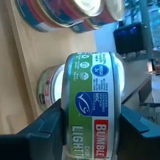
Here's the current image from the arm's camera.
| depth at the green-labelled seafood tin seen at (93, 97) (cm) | 8 |
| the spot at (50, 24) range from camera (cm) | 19 |
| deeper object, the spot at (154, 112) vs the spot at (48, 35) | spot at (154, 112) |
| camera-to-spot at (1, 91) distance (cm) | 21 |
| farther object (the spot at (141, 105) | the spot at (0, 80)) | spot at (141, 105) |
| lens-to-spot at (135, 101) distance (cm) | 347 |
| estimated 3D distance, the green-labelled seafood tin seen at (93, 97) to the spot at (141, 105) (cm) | 415 |
